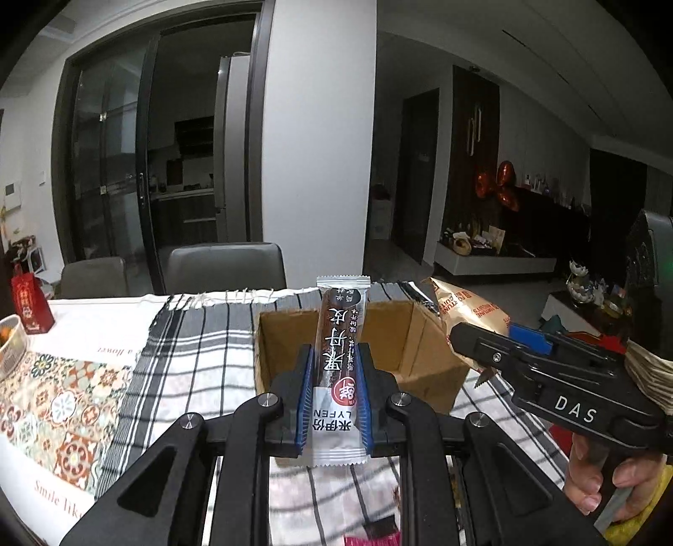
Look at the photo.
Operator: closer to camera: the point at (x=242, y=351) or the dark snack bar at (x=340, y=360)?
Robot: The dark snack bar at (x=340, y=360).
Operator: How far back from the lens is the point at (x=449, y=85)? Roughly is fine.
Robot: 1.8 meters.
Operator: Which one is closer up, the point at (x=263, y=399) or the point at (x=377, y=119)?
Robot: The point at (x=263, y=399).
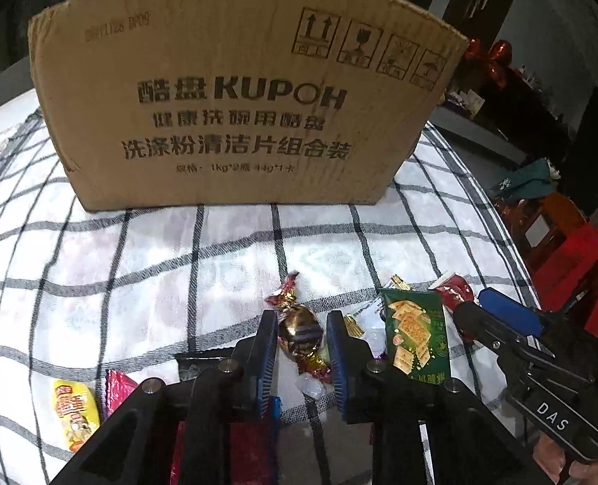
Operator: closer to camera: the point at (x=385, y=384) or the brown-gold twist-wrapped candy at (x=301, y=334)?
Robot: The point at (x=385, y=384).
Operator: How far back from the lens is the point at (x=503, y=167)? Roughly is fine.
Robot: 2.3 meters.
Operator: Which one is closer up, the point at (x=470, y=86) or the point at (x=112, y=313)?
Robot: The point at (x=112, y=313).
